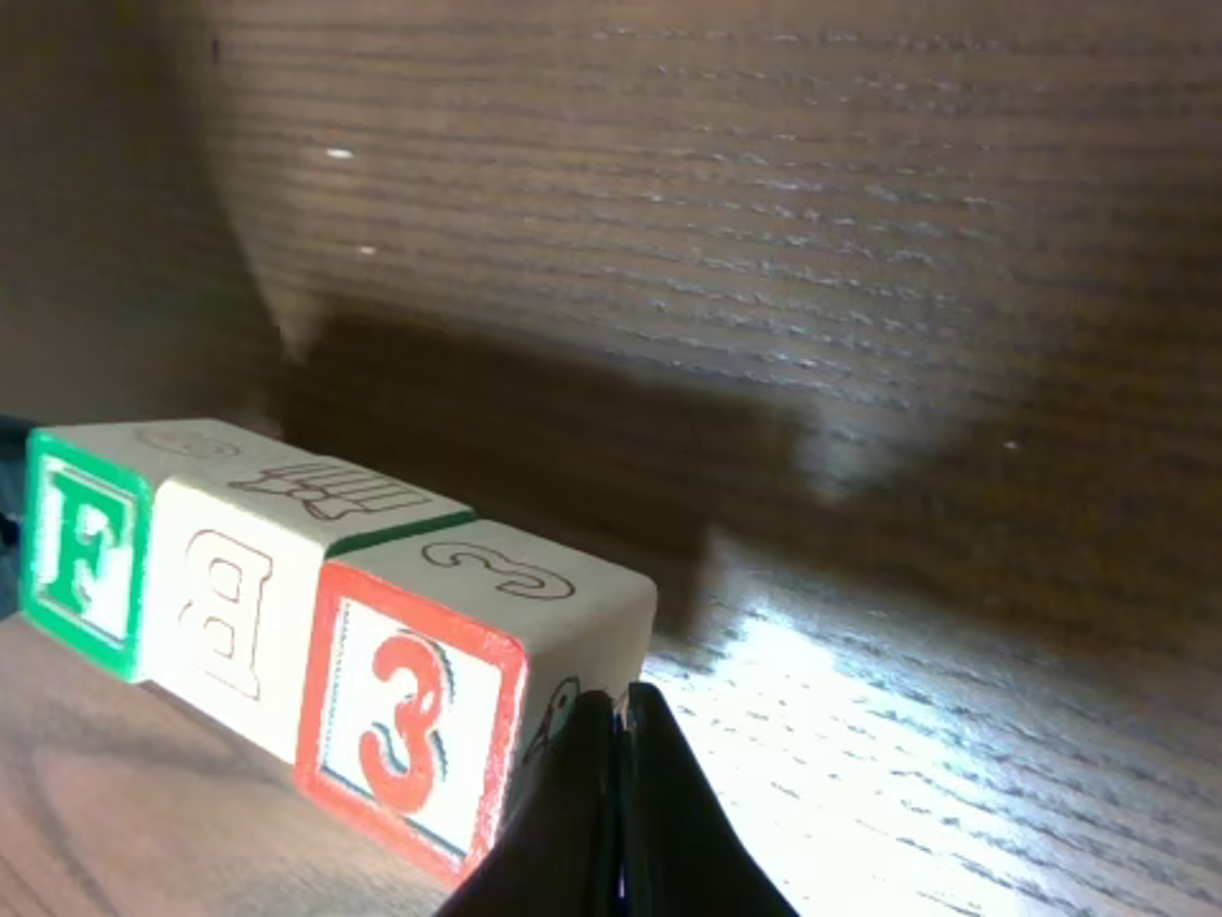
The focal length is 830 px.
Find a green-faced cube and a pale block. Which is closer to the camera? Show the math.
Green-faced cube: pixel (100, 467), depth ~ 11.4 cm
Pale block: pixel (484, 622), depth ~ 8.6 cm
Compare the depths: 8.6 < 11.4
Closer: pale block
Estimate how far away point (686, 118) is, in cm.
11.5
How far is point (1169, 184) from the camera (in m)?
0.09
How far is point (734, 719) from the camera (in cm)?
12.3
